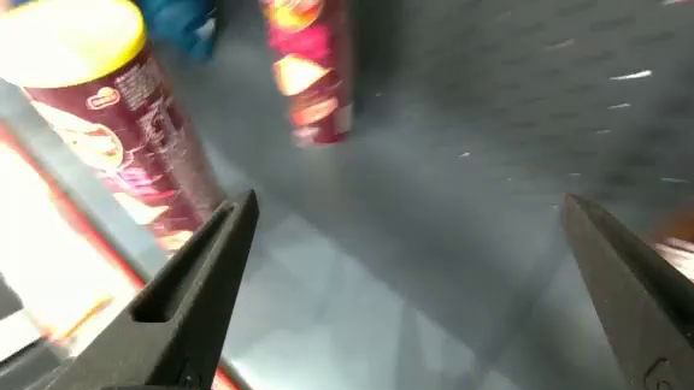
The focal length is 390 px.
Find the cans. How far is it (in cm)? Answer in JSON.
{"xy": [115, 108], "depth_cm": 20.3}
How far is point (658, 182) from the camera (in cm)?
31.7
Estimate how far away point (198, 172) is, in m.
0.283
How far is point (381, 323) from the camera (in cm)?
33.5
